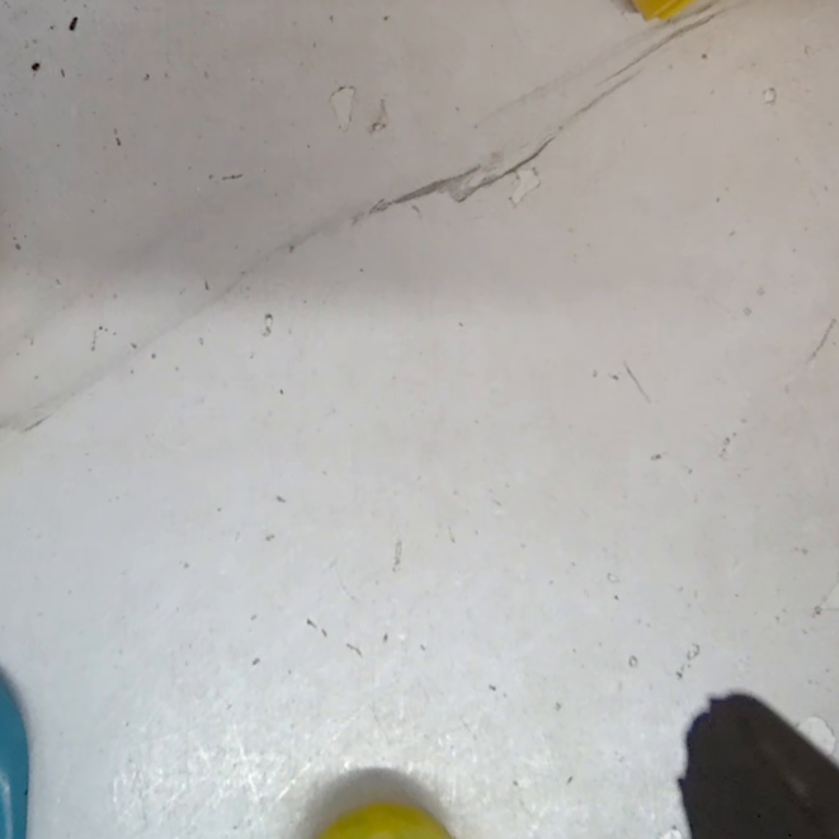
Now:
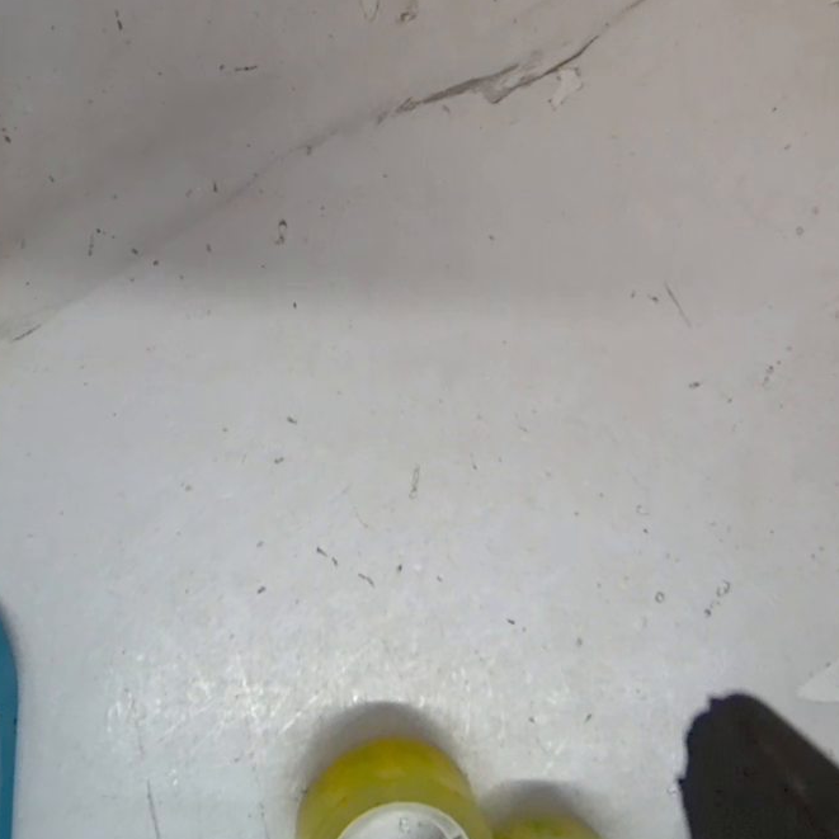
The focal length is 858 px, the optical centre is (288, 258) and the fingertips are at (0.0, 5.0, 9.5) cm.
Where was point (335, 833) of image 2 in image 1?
out of view
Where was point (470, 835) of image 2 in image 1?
out of view
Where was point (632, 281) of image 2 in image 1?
[594, 361]
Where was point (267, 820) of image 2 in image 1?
out of view
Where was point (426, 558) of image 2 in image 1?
[410, 628]
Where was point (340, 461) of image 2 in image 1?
[327, 537]
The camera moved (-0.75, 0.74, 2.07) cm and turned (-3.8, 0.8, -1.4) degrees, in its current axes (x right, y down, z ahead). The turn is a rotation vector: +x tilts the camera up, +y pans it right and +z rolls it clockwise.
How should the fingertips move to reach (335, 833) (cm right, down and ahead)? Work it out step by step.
In image 1: out of view, so can't triangulate
Depth ≈ 20.2 cm
Right of the camera ≈ 1.1 cm
Down from the camera ≈ 12.7 cm
Offset = (right, down, depth) − fingertips = (1.1, 12.7, 20.2) − (0.0, 5.0, 9.5) = (1.1, 7.7, 10.7) cm
Between the fingers? no
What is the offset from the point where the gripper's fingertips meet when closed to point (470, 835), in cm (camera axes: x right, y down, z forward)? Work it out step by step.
In image 1: out of view, so can't triangulate
Depth ≈ 20.4 cm
Right of the camera ≈ 4.4 cm
Down from the camera ≈ 12.9 cm
Offset = (right, down, depth) − fingertips = (4.4, 12.9, 20.4) − (0.0, 5.0, 9.5) = (4.4, 7.9, 10.9) cm
Between the fingers? no
